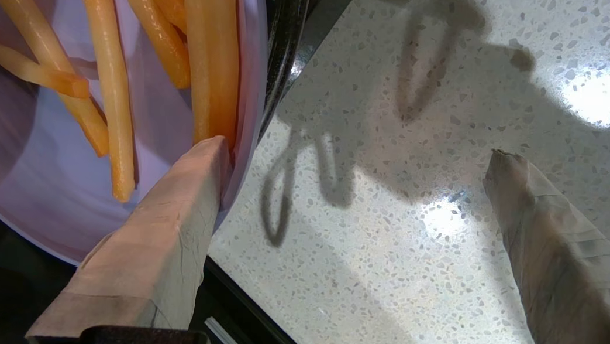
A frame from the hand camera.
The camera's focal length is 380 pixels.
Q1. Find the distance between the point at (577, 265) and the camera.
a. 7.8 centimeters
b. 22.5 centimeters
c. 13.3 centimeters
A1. a. 7.8 centimeters

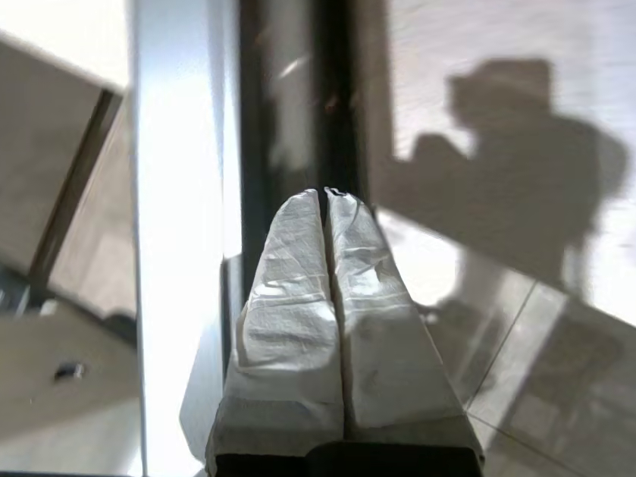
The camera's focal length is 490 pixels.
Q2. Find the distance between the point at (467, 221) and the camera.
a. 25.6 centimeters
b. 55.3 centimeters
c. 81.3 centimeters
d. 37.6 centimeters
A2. d. 37.6 centimeters

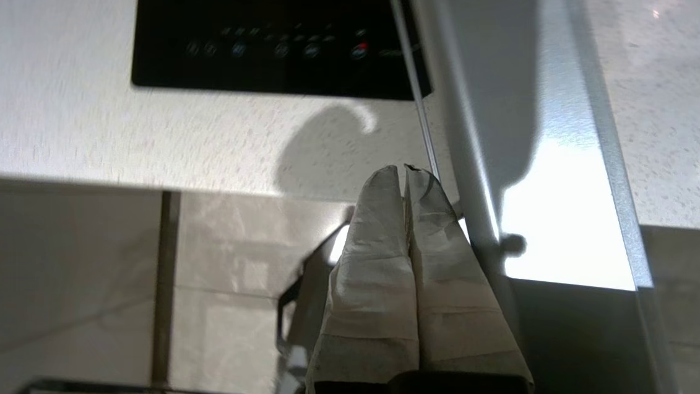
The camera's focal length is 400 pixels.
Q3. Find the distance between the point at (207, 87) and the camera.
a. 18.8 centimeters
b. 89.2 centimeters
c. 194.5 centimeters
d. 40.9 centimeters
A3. d. 40.9 centimeters

